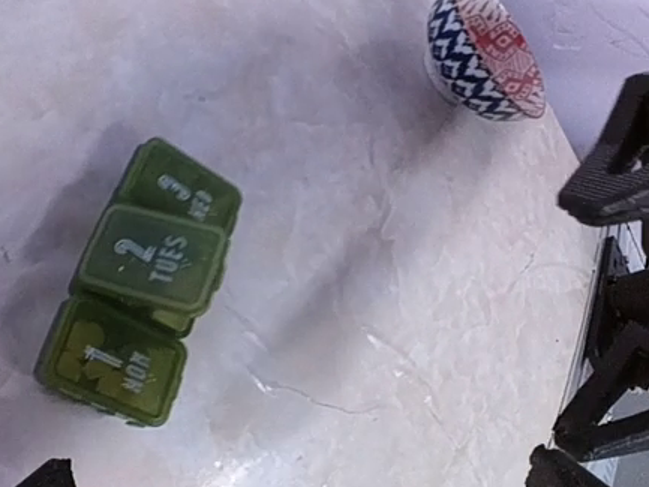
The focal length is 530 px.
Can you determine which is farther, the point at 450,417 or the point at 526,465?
the point at 526,465

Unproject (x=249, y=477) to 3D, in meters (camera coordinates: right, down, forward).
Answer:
(-0.027, 0.088, 0.184)

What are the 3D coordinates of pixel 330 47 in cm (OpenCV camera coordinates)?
(0.4, -11.4, 29.5)

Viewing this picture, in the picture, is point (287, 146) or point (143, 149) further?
point (287, 146)

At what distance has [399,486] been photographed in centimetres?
23.3

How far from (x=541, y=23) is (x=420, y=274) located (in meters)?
0.465

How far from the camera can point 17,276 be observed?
0.484 feet

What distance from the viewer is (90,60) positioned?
7.32 inches

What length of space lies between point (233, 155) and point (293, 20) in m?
0.107

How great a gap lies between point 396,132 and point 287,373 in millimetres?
168

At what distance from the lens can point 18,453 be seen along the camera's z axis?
0.433 ft

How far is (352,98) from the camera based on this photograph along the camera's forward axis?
295 mm

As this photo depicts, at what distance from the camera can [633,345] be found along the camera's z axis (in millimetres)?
170

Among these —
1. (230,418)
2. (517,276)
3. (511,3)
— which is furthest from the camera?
(511,3)

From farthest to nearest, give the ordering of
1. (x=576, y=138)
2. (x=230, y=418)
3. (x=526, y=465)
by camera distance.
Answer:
1. (x=576, y=138)
2. (x=526, y=465)
3. (x=230, y=418)

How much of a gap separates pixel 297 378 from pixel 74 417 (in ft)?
0.306

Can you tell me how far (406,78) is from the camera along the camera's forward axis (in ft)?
1.127

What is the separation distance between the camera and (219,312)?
19.7cm

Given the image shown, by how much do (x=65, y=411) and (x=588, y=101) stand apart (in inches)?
26.01

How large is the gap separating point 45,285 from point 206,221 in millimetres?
57

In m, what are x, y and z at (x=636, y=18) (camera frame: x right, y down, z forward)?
(0.374, -0.262, 0.516)

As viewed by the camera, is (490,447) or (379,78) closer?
(490,447)

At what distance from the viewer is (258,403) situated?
0.196 meters
